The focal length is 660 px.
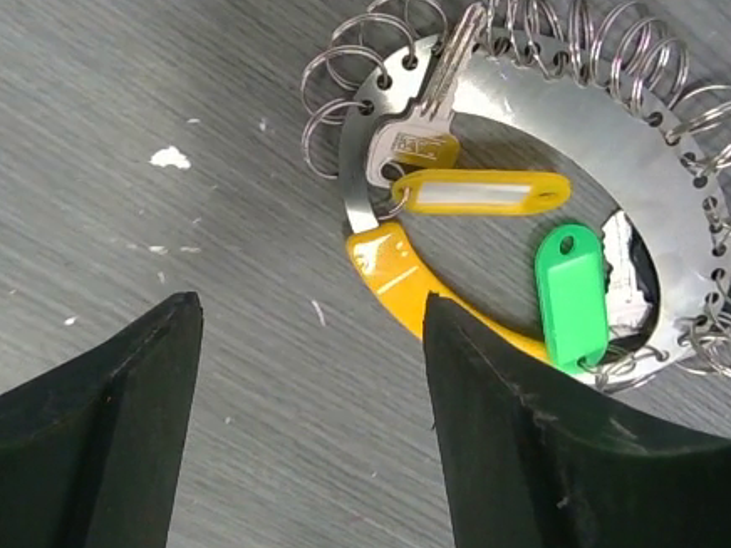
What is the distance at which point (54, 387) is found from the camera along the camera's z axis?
0.089m

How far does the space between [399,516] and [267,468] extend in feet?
0.179

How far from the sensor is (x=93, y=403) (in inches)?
3.28

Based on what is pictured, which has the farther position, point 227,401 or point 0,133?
point 227,401

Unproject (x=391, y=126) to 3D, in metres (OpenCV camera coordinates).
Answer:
(0.007, -0.039, 0.173)

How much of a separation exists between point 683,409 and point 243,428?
152mm

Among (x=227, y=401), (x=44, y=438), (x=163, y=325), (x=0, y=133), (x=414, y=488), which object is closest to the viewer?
(x=44, y=438)

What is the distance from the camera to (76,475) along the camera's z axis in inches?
2.96

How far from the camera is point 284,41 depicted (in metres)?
0.164

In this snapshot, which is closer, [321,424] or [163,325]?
[163,325]

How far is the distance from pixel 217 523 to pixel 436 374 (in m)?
0.146

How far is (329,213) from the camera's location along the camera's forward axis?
189 mm

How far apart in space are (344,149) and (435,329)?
64 millimetres

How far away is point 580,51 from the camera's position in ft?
0.567

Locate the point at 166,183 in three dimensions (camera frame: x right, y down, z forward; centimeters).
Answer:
(-5.6, -2.5, 18.0)

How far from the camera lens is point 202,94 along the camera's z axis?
0.169 metres

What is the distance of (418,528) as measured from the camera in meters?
0.255

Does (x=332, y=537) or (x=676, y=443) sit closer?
(x=676, y=443)

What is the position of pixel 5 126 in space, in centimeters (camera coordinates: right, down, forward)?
(-9.6, -3.9, 16.7)

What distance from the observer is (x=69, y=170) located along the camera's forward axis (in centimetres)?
17.5

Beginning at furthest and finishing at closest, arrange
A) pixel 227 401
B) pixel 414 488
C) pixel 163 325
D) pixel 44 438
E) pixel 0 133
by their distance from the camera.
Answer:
pixel 414 488 → pixel 227 401 → pixel 0 133 → pixel 163 325 → pixel 44 438

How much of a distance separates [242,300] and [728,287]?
14.8 centimetres

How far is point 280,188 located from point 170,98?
39mm
